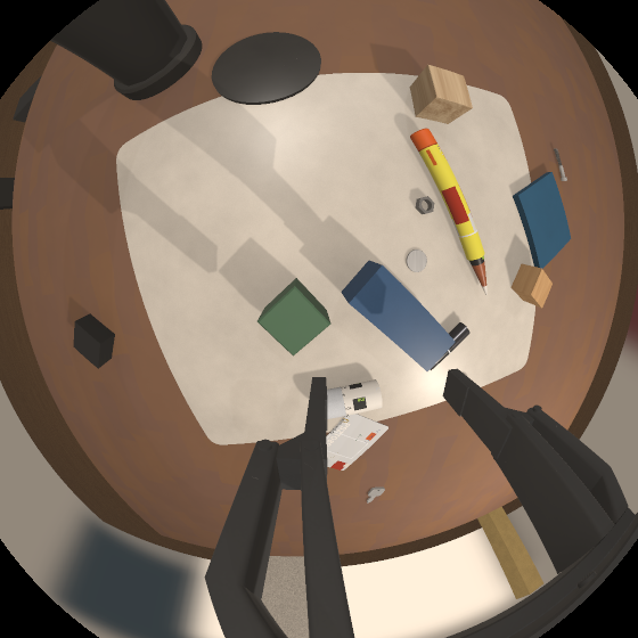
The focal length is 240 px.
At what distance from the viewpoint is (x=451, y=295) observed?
18.7 cm

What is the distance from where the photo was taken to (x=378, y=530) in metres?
0.338

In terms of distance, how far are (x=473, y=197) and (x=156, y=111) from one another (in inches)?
11.27

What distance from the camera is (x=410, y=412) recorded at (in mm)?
227

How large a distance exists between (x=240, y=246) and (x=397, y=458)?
11.26 inches

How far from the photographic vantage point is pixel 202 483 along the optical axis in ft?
0.844

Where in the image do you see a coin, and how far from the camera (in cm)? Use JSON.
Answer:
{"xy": [416, 260], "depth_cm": 17.4}

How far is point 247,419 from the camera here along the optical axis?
0.217 m

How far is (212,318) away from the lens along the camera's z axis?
0.182 m

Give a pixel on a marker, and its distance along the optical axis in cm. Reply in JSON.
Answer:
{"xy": [452, 201], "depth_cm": 14.7}

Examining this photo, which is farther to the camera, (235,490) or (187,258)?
(235,490)

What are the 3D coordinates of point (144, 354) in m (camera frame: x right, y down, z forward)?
(-0.169, 0.035, 0.189)

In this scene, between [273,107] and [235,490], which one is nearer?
[273,107]

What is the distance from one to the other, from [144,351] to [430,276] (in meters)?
0.267

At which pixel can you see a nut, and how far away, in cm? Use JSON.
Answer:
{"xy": [428, 205], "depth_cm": 16.0}

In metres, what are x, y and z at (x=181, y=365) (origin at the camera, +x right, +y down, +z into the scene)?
(-0.126, 0.042, 0.194)

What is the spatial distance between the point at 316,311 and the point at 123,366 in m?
0.215

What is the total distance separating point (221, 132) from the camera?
134 millimetres

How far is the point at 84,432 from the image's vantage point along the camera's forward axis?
0.228 m

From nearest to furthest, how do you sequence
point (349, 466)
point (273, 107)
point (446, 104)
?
1. point (446, 104)
2. point (273, 107)
3. point (349, 466)

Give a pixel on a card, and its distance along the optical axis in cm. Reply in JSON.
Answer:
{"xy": [351, 440], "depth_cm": 23.2}

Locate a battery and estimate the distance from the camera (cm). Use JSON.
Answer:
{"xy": [353, 399], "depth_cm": 18.7}

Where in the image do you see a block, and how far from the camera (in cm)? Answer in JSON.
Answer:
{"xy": [398, 315], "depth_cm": 15.4}
